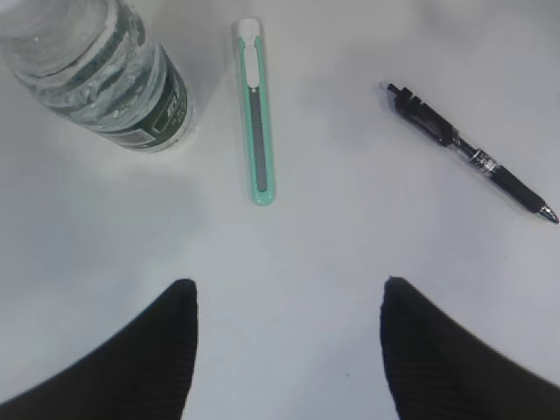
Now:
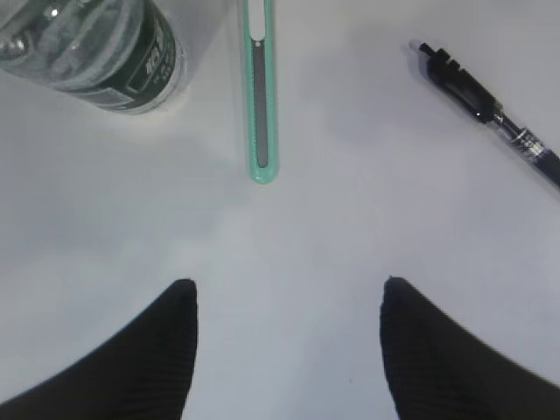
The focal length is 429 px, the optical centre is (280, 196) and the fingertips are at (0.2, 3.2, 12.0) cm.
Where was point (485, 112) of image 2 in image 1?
[445, 137]
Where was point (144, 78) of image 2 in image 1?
[165, 121]
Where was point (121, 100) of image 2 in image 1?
[146, 139]
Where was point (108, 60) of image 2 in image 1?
[143, 106]
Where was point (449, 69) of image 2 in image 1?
[412, 104]
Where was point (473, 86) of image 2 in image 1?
[434, 116]
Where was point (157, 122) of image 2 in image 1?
[171, 158]
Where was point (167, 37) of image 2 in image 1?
[182, 87]
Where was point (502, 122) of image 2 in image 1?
[460, 145]
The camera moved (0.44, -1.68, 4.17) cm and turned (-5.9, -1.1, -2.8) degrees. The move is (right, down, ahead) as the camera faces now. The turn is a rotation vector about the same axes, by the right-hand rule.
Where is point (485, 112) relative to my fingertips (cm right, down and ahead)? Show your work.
Match in image 1: (445, 137)
Lens distortion: small
With the camera's turn undone = (445, 137) rotated by (5.9, 1.1, 2.8) degrees = (462, 99)
Disparity in x = 462 − 485 = -23 px
Pixels from centre = 462 − 280 = 182 px
Depth = (focal length × move right − pixels from centre × move ahead) / disparity = (429 × 0.44 − 182 × 4.17) / (-23) = (188.76 − 758.94) / (-23) = -570.18 / (-23) = 24.8 cm
Right of the camera ≈ 11.7 cm
Down from the camera ≈ -4.8 cm
Offset = (right, down, depth) − fingertips = (11.7, -4.8, 24.8) − (0.2, 3.2, 12.0) = (11.5, -8.0, 12.8) cm
Between the fingers? no
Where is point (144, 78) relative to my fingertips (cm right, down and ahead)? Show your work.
Match in image 1: (165, 121)
Lens distortion: small
With the camera's turn undone = (165, 121) rotated by (5.9, 1.1, 2.8) degrees = (176, 69)
Disparity in x = 176 − 144 = 32 px
Pixels from centre = 176 − 280 = -104 px
Depth = (focal length × move right − pixels from centre × move ahead) / disparity = (429 × 0.44 − (-104) × 4.17) / 32 = (188.76 − (-433.68)) / 32 = 622.44 / 32 = 19.5 cm
Right of the camera = (x − centre x) × depth / focal length = (144 − 280) × 19.5 / 429 = -6.2 cm
Down from the camera = (y − centre y) × depth / focal length = (78 − 196) × 19.5 / 429 = -5.4 cm
Offset = (right, down, depth) − fingertips = (-6.2, -5.4, 19.5) − (0.2, 3.2, 12.0) = (-6.4, -8.6, 7.5) cm
Between the fingers? no
